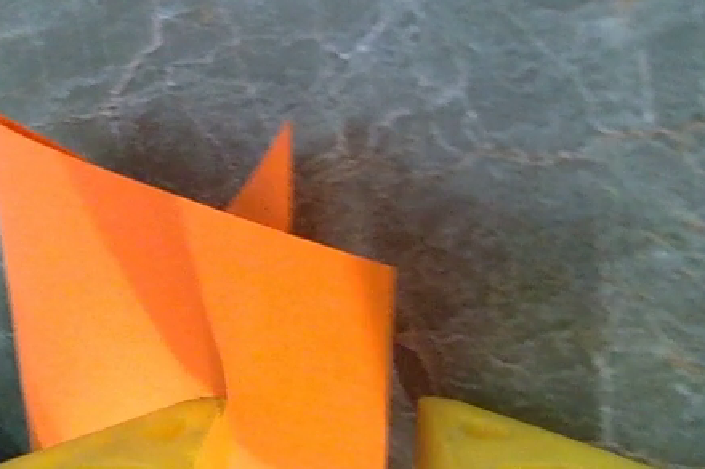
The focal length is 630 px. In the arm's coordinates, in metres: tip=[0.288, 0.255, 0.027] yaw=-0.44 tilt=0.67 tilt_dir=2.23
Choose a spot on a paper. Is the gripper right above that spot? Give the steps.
Paper: at (199, 301)
Going straight down, the gripper lands at: (342, 413)
Error right in the image ≈ -0.024 m
Error up in the image ≈ 0.015 m
Image right, in the arm's axes = (cos(yaw), sin(yaw)) = (cos(-0.44), sin(-0.44)) = (0.905, -0.426)
Image up, in the arm's axes = (-sin(yaw), cos(yaw)) = (0.426, 0.905)
Move = error right × image right + error up × image up = -0.024 × (0.905, -0.426) + 0.015 × (0.426, 0.905) = (-0.015, 0.024) m
Goal = tip + move = (0.288, 0.255) + (-0.015, 0.024) = (0.273, 0.279) m
Length of the move = √((-0.015)² + 0.024²) = 0.028 m
Lined up (within 0.02 m)? 0.028 ≥ 0.02, so no
